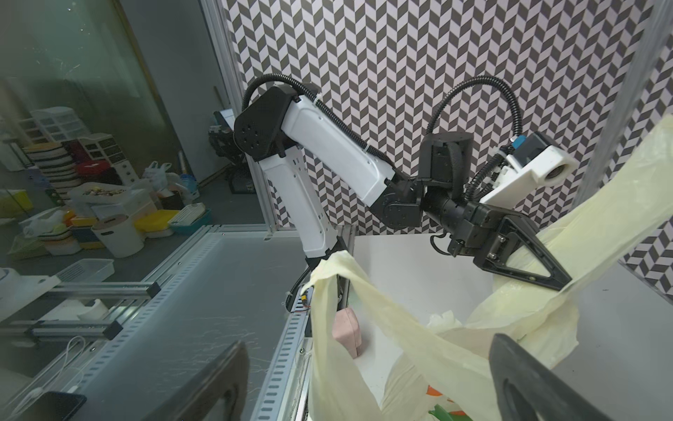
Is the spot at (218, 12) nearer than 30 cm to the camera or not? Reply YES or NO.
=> NO
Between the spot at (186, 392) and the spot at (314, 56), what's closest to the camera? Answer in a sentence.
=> It's the spot at (186, 392).
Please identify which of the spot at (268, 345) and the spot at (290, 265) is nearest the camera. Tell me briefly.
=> the spot at (268, 345)
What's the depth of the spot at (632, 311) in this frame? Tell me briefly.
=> 50.3 cm.
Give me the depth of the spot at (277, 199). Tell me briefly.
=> Close to 79.8 cm.
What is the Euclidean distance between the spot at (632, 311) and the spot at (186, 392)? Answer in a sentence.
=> The distance is about 78.5 cm.
